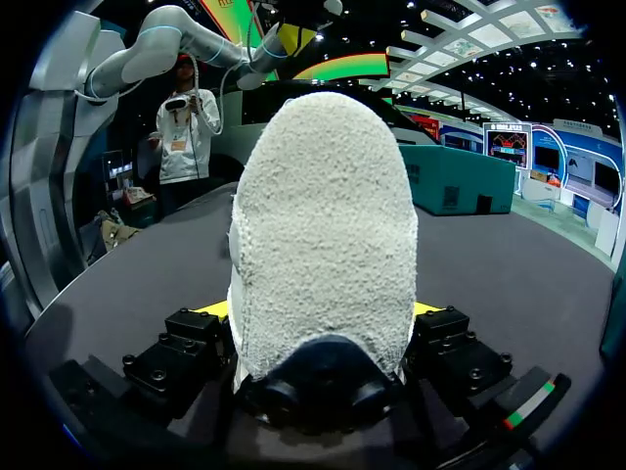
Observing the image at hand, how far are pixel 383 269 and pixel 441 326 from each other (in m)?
0.04

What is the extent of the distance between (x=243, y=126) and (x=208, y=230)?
2.44 metres

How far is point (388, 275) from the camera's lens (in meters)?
0.06

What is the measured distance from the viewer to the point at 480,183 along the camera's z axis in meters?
0.35

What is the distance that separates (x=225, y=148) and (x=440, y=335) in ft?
9.17

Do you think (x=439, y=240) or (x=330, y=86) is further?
(x=330, y=86)

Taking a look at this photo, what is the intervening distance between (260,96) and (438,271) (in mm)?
2730

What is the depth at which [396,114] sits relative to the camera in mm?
2330

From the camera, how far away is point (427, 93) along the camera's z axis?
4621 millimetres

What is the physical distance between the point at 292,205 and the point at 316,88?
2733 mm

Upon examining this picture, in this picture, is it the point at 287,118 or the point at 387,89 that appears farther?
the point at 387,89

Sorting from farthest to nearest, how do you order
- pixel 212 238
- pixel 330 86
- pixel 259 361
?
pixel 330 86 → pixel 212 238 → pixel 259 361

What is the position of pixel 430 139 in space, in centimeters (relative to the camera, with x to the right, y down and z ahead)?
(162.1, -122.2, 246.6)

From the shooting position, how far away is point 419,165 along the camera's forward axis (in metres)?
0.42

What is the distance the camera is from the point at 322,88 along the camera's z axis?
7.244 ft

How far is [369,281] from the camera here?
2.41 inches

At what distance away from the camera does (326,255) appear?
2.42 inches

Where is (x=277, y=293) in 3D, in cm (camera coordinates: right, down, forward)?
(-1.2, 2.1, 6.0)

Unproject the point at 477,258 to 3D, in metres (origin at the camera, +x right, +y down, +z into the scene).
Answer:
(0.203, 0.042, 0.203)

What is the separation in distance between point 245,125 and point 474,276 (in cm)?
270.0

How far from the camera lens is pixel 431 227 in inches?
12.15

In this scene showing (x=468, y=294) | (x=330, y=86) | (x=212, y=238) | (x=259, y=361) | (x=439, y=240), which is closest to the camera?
(x=259, y=361)

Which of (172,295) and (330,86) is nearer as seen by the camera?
(172,295)
